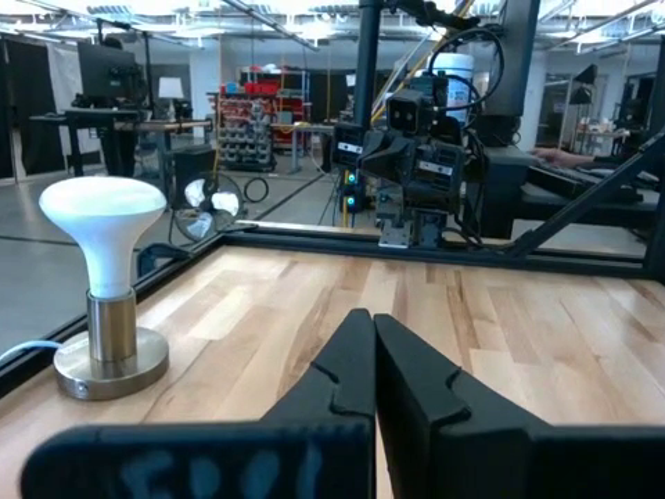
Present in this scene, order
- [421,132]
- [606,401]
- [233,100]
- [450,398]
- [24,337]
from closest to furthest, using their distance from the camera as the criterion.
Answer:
[450,398], [606,401], [421,132], [24,337], [233,100]

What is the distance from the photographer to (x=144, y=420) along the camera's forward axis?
305 mm

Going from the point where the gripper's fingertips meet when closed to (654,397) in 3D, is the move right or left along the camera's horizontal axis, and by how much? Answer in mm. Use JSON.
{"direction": "right", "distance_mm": 234}

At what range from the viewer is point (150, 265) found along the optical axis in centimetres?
53.2

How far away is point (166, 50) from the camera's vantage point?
3885 mm

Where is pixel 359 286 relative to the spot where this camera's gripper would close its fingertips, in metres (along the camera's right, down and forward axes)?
(0.019, 0.020, 0.383)

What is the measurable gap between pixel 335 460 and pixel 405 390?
38mm

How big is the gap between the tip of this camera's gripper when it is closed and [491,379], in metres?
0.280

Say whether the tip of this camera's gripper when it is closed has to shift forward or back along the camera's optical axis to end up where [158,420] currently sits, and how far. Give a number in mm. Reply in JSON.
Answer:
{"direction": "forward", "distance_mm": 196}

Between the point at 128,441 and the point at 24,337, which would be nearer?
the point at 128,441

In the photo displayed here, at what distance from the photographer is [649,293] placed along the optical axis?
49.0cm

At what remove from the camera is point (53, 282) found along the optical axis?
2212mm

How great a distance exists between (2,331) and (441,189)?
1.980m

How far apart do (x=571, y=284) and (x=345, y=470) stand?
1.778 feet

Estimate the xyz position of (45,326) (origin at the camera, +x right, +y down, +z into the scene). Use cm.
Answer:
(-119.7, 32.0, 186.1)

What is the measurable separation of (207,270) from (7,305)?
78.07 inches

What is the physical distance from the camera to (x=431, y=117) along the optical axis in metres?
0.531

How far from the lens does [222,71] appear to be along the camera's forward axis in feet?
12.884

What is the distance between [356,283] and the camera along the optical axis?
50.0 centimetres

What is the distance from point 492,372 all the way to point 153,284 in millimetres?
349

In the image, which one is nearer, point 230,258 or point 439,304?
point 439,304

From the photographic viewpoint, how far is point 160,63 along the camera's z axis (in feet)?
12.861

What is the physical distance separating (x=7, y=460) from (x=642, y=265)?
0.662 metres

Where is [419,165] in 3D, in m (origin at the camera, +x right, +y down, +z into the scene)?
(0.105, -0.101, 0.543)

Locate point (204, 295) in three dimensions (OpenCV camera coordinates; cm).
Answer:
(-13.3, 4.8, 46.6)

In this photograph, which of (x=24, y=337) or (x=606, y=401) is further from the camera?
(x=24, y=337)

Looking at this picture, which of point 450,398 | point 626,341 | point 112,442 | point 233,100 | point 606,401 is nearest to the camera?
point 112,442
